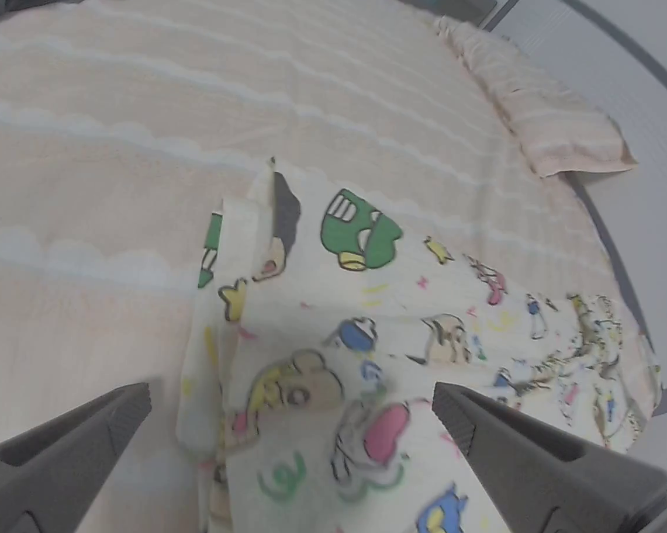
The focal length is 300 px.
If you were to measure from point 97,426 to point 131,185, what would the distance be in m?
0.112

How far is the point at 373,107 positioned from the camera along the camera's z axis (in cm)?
28.5

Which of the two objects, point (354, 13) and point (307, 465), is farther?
point (354, 13)

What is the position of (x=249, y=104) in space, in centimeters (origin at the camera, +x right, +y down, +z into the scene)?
(-5.7, -11.4, 19.1)

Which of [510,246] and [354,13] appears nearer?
[510,246]

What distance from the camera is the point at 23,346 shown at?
0.075 meters

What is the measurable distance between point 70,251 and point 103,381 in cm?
5.6

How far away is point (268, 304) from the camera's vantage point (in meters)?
0.125

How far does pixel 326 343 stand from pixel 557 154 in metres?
0.736

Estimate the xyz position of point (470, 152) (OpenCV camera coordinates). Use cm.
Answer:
(18.6, -14.7, 37.4)

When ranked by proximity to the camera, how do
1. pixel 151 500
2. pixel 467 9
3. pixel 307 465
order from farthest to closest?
pixel 467 9, pixel 307 465, pixel 151 500

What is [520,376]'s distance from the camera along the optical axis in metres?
0.189

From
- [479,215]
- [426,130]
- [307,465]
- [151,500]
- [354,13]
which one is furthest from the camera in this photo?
[354,13]

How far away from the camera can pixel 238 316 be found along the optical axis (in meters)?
0.120

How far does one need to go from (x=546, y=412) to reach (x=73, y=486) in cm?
27.3

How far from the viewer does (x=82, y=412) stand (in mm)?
58

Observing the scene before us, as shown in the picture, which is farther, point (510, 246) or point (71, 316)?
point (510, 246)

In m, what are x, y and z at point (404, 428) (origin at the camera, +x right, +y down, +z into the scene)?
(0.035, 0.078, 0.137)

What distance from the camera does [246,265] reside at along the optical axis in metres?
0.130

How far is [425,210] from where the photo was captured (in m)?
0.245

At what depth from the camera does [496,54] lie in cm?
71.3

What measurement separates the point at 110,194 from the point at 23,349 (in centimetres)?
7.8

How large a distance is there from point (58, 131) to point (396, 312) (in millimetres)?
205
